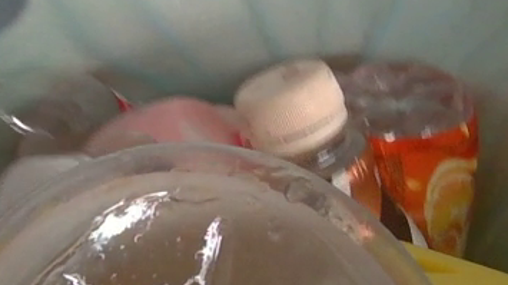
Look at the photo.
1. Would an arrow drawn from the gripper pointing toward the orange-label bottle at pixel 427,159 aim to the right or left?
right
2. Is pulling the orange-label bottle at pixel 427,159 to the left in the photo a way to move it away from the ribbed cream cap at pixel 292,109?
no
